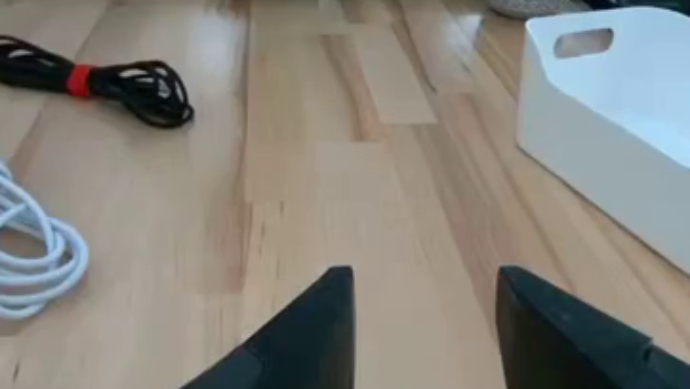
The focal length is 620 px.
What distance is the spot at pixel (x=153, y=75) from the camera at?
about 407 millimeters
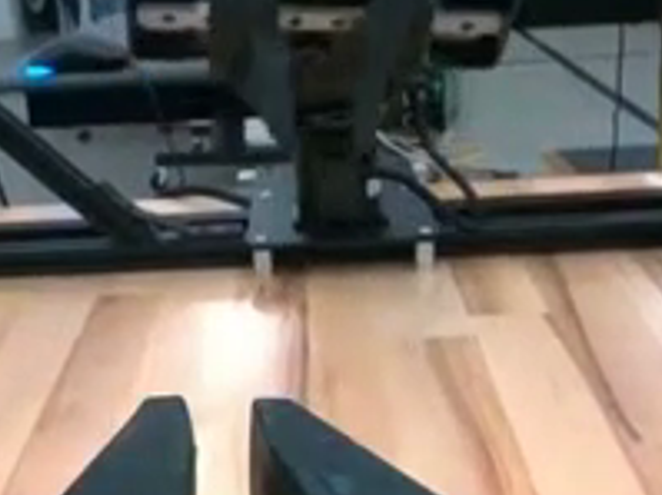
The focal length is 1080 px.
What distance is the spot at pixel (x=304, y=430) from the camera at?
about 98 millimeters
